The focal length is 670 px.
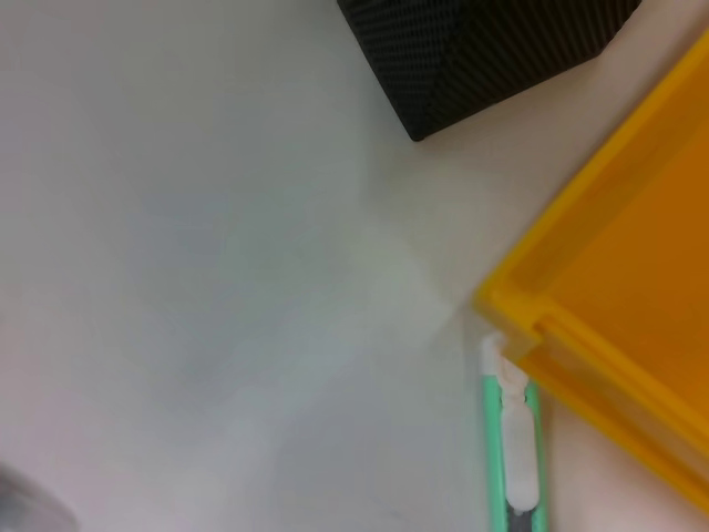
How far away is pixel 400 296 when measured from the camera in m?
0.20

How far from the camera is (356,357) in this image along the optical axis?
0.648 feet

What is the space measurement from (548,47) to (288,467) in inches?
5.43

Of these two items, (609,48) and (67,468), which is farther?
(609,48)

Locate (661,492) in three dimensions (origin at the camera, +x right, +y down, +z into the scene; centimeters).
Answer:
(8.6, 6.5, 19.4)

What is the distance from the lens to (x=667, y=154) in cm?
21.0

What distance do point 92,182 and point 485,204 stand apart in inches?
4.74

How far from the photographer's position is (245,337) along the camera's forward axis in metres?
0.20

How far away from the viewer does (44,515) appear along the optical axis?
0.18m

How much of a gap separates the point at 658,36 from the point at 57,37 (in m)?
0.20

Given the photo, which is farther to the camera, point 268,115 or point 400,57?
point 268,115

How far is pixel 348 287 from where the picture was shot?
0.20m

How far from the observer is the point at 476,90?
7.53 inches

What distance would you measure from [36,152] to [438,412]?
0.472 ft

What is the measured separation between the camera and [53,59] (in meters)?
0.21

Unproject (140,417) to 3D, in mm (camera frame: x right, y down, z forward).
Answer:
(-63, 42, 191)

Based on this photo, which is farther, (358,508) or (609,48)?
(609,48)

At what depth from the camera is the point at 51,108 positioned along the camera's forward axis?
208mm

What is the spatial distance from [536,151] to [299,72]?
0.08 meters

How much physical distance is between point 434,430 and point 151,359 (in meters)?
0.08

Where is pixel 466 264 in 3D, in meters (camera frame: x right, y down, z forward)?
(0.032, -0.001, 0.205)
